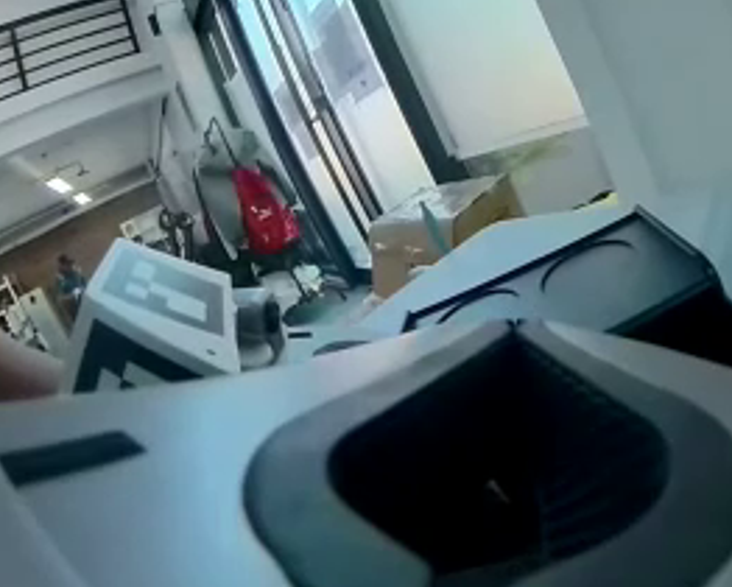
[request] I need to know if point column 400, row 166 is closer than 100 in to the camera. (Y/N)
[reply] Y
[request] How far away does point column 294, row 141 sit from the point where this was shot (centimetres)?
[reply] 283.1 cm
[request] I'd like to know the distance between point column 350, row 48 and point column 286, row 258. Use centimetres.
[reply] 155.8 cm
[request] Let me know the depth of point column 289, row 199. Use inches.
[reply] 119.6 in
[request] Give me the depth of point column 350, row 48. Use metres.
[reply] 1.741 m
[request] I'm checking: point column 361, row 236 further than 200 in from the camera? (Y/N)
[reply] N
